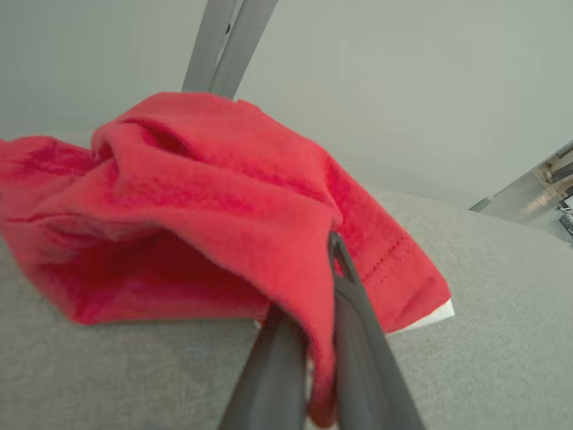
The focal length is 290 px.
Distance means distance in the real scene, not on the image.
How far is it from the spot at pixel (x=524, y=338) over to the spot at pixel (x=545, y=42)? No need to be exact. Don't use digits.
Five hundred eighty millimetres

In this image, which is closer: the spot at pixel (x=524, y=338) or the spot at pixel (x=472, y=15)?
The spot at pixel (x=524, y=338)

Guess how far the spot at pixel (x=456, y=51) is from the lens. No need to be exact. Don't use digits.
Four hundred seventy-two millimetres

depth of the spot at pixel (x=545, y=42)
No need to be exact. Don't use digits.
Four hundred ninety-four millimetres

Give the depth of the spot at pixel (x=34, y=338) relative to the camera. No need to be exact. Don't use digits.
One hundred ten millimetres

